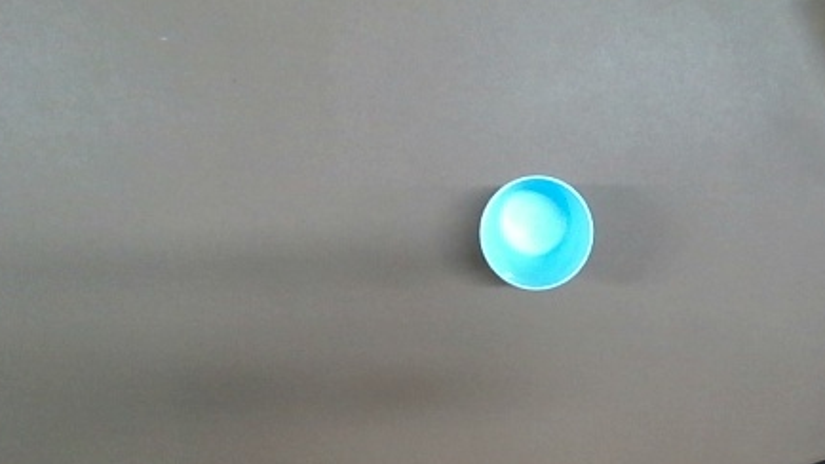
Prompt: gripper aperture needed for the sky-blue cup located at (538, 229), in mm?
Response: 83 millimetres

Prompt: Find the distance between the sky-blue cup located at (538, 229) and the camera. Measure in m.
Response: 0.568 metres

